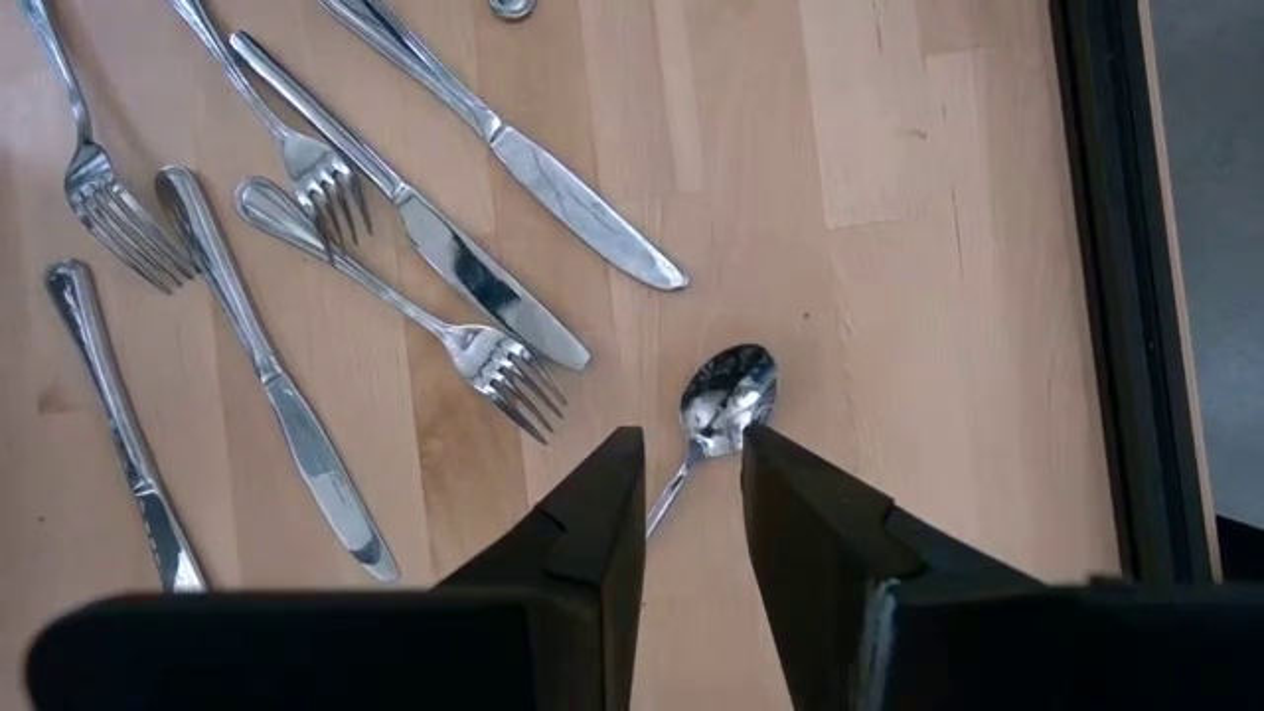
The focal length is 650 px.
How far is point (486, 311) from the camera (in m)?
0.286
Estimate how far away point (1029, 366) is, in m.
0.265
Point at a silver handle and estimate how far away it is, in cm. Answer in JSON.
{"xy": [68, 279], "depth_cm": 30.4}
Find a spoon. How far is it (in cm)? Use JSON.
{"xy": [731, 392], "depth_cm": 26.1}
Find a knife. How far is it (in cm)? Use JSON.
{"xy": [449, 249], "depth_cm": 28.8}
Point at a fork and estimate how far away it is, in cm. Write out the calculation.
Location: (502, 372)
Edge pixels: (248, 179), (561, 416)
Span in pixels = √((561 − 248)² + (416 − 179)²) = 393 px
Actual span ≈ 18.4 cm
Distance from the camera = focal length × actual span ÷ span in pixels = 650 × 18.4 ÷ 393 = 30.4 cm
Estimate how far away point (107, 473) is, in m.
0.304
